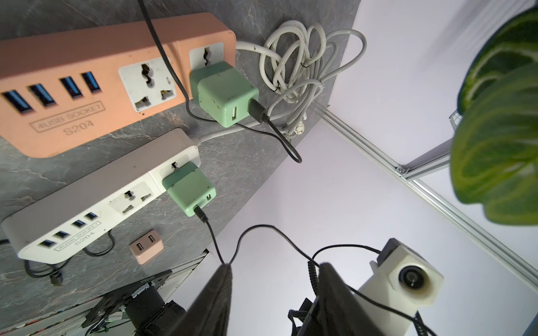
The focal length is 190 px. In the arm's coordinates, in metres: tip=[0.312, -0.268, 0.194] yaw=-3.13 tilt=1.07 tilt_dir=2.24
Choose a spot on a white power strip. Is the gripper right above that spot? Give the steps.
White power strip: at (58, 224)
Where the gripper would land: (112, 105)
Error right in the picture ≈ -0.097 m
Error up in the picture ≈ -0.052 m
Picture right, in the arm's axes = (cos(yaw), sin(yaw)) = (cos(-3.13), sin(-3.13)) = (-1.000, -0.012)
Picture up, in the arm's axes = (-sin(yaw), cos(yaw)) = (0.012, -1.000)
Move = error right * picture right + error up * picture up = -0.097 * (-1.000, -0.012) + (-0.052) * (0.012, -1.000) = (0.096, 0.053) m
Goal = tip + move = (0.312, -0.268) + (0.096, 0.053) = (0.408, -0.215) m
Distance to move = sqrt(0.096^2 + 0.053^2) = 0.110 m
Lined up (within 0.02 m)? 0.110 >= 0.02, so no
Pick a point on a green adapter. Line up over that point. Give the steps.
Green adapter: at (223, 91)
Where the gripper would land: (112, 105)
Error right in the picture ≈ 0.063 m
Error up in the picture ≈ -0.017 m, ignoring height (the point only appears above the landing spot because of the viewpoint)
Picture right, in the arm's axes = (cos(yaw), sin(yaw)) = (cos(-3.13), sin(-3.13)) = (-1.000, -0.012)
Picture up, in the arm's axes = (-sin(yaw), cos(yaw)) = (0.012, -1.000)
Move = error right * picture right + error up * picture up = 0.063 * (-1.000, -0.012) + (-0.017) * (0.012, -1.000) = (-0.063, 0.016) m
Goal = tip + move = (0.312, -0.268) + (-0.063, 0.016) = (0.249, -0.252) m
Distance to move = sqrt((-0.063)^2 + 0.016^2) = 0.065 m
Lined up before the move (within 0.02 m)? 0.065 >= 0.02, so no
